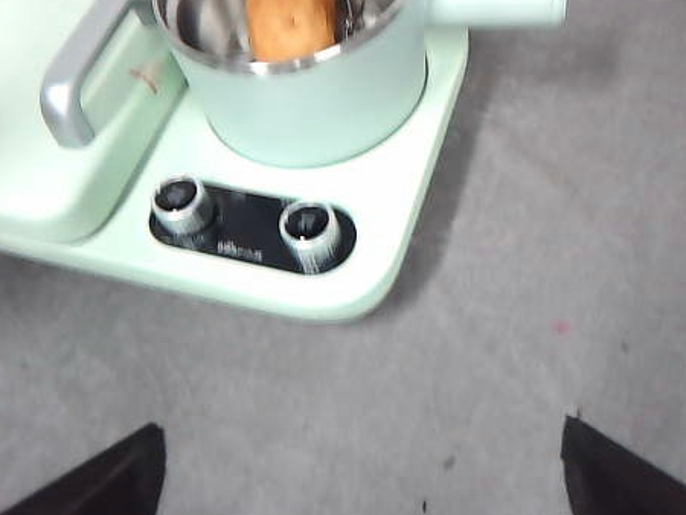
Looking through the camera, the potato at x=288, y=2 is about 15.4 in away.
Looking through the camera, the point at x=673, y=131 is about 18.5 in away.
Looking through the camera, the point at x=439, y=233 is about 18.1 in away.
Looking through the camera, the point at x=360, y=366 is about 16.5 in away.
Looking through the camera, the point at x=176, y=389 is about 17.1 in away.
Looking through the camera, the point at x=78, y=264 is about 17.6 in away.
